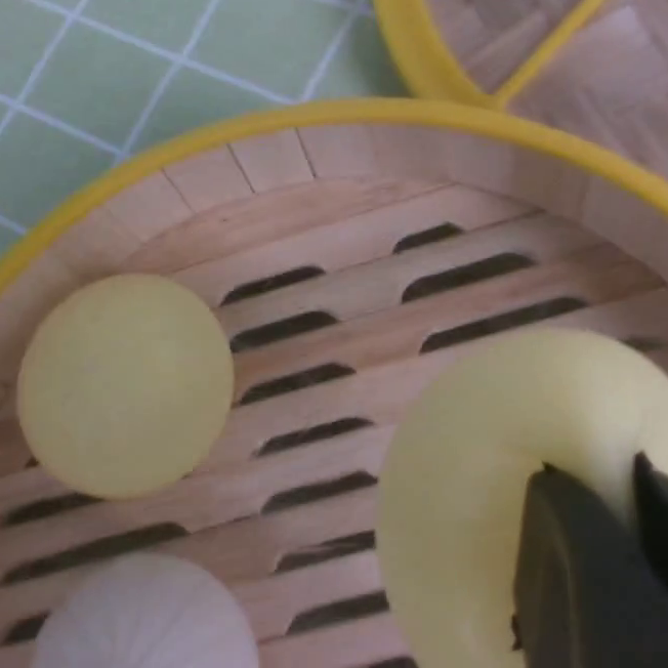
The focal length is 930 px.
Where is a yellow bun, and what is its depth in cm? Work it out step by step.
Position in the image: (557, 400)
Edge pixels: (388, 598), (659, 370)
Span in the image = sqrt((659 - 388)**2 + (598 - 370)**2) = 354 px
True span ~ 5.1 cm
Distance = focal length * true span / span in the image = 930 * 5.1 / 354 = 13.4 cm
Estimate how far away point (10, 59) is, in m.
0.346
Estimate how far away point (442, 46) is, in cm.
27.8
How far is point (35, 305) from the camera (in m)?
0.247
